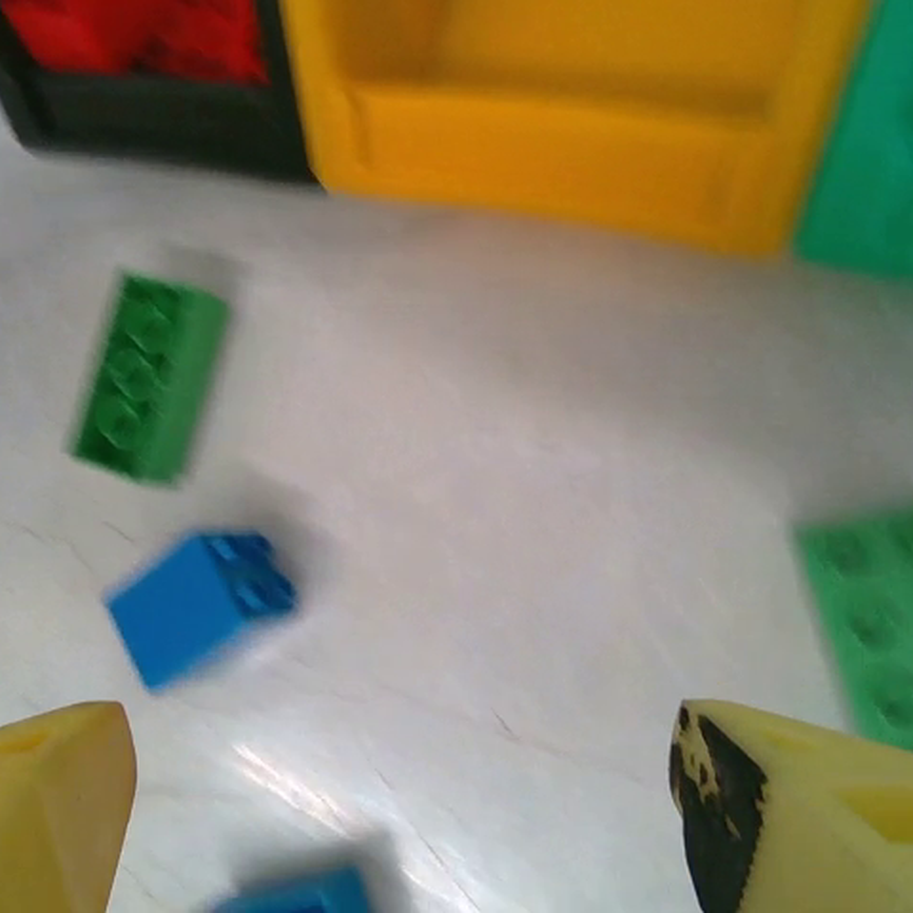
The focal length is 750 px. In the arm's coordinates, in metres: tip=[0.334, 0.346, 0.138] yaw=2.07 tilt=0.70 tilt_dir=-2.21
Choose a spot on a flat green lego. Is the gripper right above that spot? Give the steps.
Flat green lego: at (908, 619)
Going straight down, the gripper lands at: (548, 655)
Offset right in the picture ≈ 0.080 m
Offset up in the picture ≈ 0.011 m
Picture right, in the arm's axes = (cos(yaw), sin(yaw)) = (cos(2.07), sin(2.07)) = (-0.479, 0.878)
Picture up, in the arm's axes = (-sin(yaw), cos(yaw)) = (-0.878, -0.479)
Move = offset right × picture right + offset up × picture up = 0.080 × (-0.479, 0.878) + 0.011 × (-0.878, -0.479) = (-0.048, 0.065) m
Goal = tip + move = (0.334, 0.346) + (-0.048, 0.065) = (0.286, 0.411) m
Distance to move = √((-0.048)² + 0.065²) = 0.081 m
Lined up (within 0.02 m)? 0.081 ≥ 0.02, so no
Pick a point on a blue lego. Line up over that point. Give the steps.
Blue lego: at (198, 605)
Going straight down, the gripper lands at: (548, 655)
Offset right in the picture ≈ -0.092 m
Offset up in the picture ≈ 0.015 m
Picture right, in the arm's axes = (cos(yaw), sin(yaw)) = (cos(2.07), sin(2.07)) = (-0.479, 0.878)
Picture up, in the arm's axes = (-sin(yaw), cos(yaw)) = (-0.878, -0.479)
Move = offset right × picture right + offset up × picture up = -0.092 × (-0.479, 0.878) + 0.015 × (-0.878, -0.479) = (0.031, -0.088) m
Goal = tip + move = (0.334, 0.346) + (0.031, -0.088) = (0.365, 0.258) m
Distance to move = √(0.031² + (-0.088)²) = 0.093 m
Lined up already (within 0.02 m)? 0.093 ≥ 0.02, so no
